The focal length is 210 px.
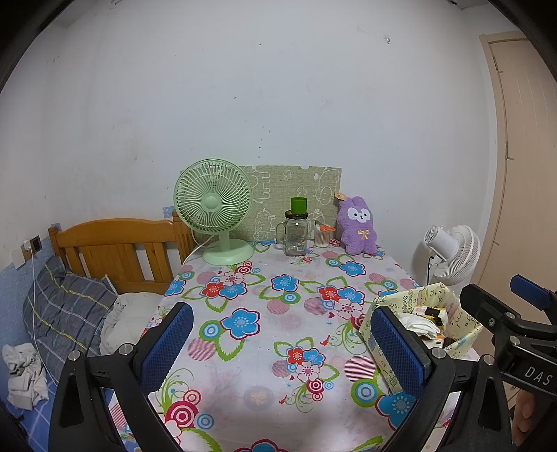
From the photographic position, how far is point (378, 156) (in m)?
0.723

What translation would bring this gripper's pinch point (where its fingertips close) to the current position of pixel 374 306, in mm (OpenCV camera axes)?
(159, 72, 196)

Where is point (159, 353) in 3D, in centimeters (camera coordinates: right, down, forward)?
(-5.1, 4.7, 7.2)

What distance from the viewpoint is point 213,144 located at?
26.29 inches

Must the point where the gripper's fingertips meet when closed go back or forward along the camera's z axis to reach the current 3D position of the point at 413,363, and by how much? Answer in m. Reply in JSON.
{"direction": "back", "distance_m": 0.069}

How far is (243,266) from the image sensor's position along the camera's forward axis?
0.643 m

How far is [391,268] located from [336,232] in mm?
276

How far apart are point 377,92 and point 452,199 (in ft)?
2.098

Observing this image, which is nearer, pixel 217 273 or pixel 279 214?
pixel 217 273

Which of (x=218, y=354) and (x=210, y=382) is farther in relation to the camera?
(x=218, y=354)

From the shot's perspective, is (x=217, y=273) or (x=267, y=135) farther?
(x=267, y=135)

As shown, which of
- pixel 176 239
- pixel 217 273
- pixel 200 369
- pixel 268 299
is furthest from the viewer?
pixel 176 239

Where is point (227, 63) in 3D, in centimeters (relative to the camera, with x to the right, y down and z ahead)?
(-19.0, -63.6, 54.3)

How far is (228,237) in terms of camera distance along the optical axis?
68.9 centimetres

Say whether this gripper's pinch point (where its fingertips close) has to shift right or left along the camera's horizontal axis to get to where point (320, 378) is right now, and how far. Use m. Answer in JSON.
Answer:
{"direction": "right", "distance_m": 0.065}

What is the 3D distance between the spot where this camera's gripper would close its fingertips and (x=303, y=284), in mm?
436

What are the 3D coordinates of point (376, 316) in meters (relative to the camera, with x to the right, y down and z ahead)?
(0.052, 0.040, 0.103)

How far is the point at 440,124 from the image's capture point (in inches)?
25.99

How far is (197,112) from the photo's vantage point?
612 mm

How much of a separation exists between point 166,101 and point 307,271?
78.0cm

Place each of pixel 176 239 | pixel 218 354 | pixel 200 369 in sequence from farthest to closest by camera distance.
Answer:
1. pixel 176 239
2. pixel 218 354
3. pixel 200 369

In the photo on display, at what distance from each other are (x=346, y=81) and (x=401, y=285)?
0.728 m

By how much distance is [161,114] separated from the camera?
1.948 ft

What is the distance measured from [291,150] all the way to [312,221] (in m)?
0.280

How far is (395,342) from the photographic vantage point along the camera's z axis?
0.079 meters

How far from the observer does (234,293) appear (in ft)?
1.694

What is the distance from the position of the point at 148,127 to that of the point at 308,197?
2.225 ft
